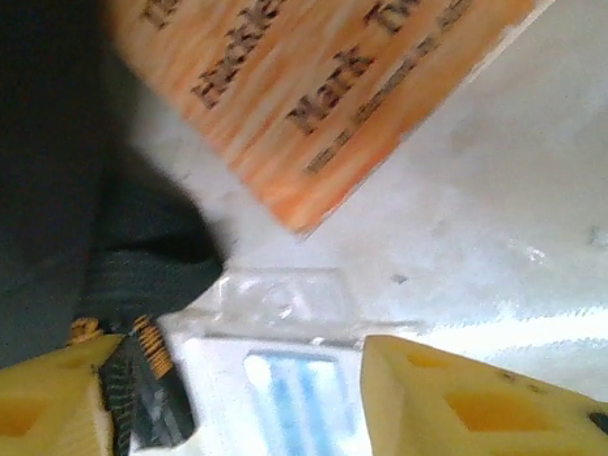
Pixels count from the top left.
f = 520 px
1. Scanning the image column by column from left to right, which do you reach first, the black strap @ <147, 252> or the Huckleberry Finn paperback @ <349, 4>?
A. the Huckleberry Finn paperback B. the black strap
B
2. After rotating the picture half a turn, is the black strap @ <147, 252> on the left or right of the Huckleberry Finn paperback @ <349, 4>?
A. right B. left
A
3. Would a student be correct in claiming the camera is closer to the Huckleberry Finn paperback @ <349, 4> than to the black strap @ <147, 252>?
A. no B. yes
B
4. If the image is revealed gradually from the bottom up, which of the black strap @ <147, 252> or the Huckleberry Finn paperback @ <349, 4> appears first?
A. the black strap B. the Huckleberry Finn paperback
A
